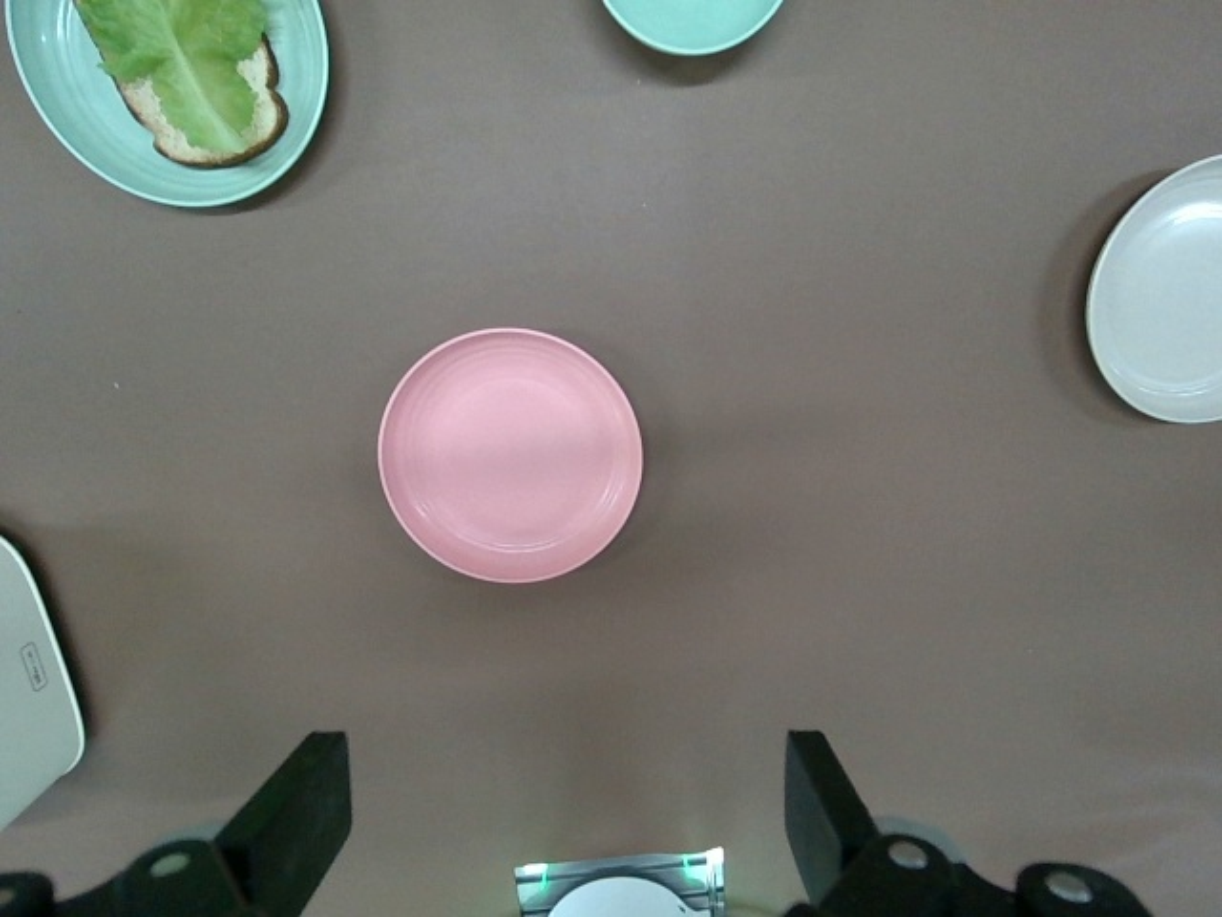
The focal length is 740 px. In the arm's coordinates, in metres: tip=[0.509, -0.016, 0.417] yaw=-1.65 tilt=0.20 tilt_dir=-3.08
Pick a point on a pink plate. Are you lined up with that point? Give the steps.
Pink plate: pixel (510, 457)
Going straight down, the gripper lands at: (586, 392)
Error right in the image ≈ -0.061 m
Error up in the image ≈ -0.051 m
Image right, in the arm's axes = (cos(yaw), sin(yaw)) = (cos(-1.65), sin(-1.65)) = (-0.079, -0.997)
Image up, in the arm's axes = (-sin(yaw), cos(yaw)) = (0.997, -0.079)
Move = error right × image right + error up × image up = -0.061 × (-0.079, -0.997) + (-0.051) × (0.997, -0.079) = (-0.046, 0.065) m
Target = tip + move = (0.509, -0.016) + (-0.046, 0.065) = (0.463, 0.049) m
Length of the move = √((-0.046)² + 0.065²) = 0.080 m
Lined up (within 0.02 m)? 0.080 ≥ 0.02, so no
